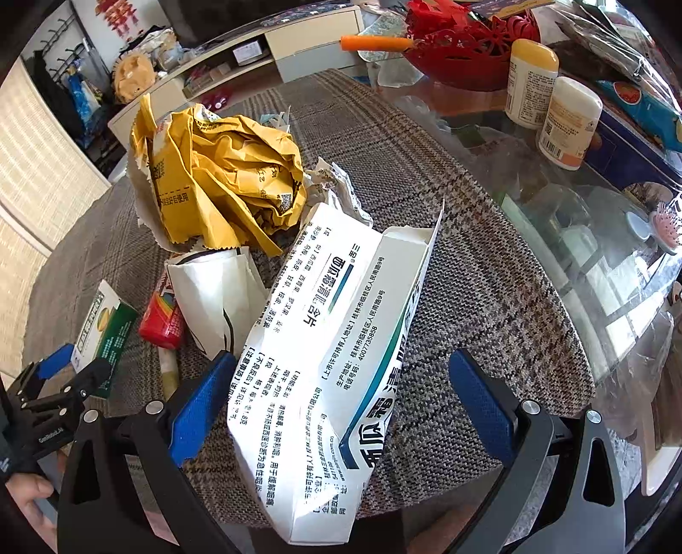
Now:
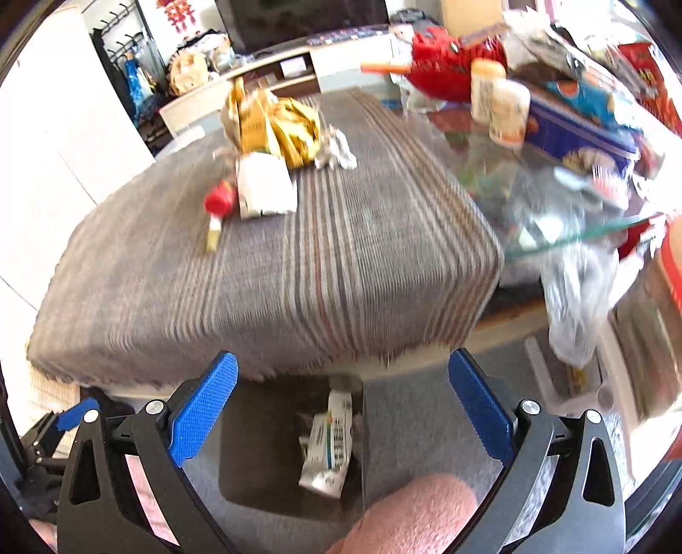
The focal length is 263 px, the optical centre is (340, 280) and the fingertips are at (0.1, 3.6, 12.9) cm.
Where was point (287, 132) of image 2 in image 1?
[238, 191]
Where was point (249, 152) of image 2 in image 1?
[180, 249]
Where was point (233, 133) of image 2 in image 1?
[149, 196]
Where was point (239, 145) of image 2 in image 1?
[162, 221]
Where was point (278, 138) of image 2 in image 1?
[224, 208]
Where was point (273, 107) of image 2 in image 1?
[209, 141]
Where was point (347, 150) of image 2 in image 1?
[355, 201]
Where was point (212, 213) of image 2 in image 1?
[158, 346]
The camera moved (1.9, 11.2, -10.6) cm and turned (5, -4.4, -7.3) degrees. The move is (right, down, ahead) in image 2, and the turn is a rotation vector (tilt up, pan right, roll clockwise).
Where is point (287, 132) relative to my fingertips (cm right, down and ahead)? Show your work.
In image 1: (238, 191)
Lens distortion: too large to triangulate
Depth by eye ≈ 23.4 cm
Right of the camera ≈ -5.5 cm
Down from the camera ≈ -15.1 cm
From the fingertips = (right, down, depth) - fingertips = (-5.5, -15.1, 23.4) - (0.1, 3.6, 12.9) = (-5.6, -18.7, 10.5) cm
Between the fingers? no
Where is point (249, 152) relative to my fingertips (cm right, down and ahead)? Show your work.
In image 1: (180, 249)
Lens distortion: too large to triangulate
Depth by eye ≈ 23.6 cm
Right of the camera ≈ -9.4 cm
Down from the camera ≈ -13.2 cm
From the fingertips = (right, down, depth) - fingertips = (-9.4, -13.2, 23.6) - (0.1, 3.6, 12.9) = (-9.5, -16.8, 10.7) cm
Between the fingers? no
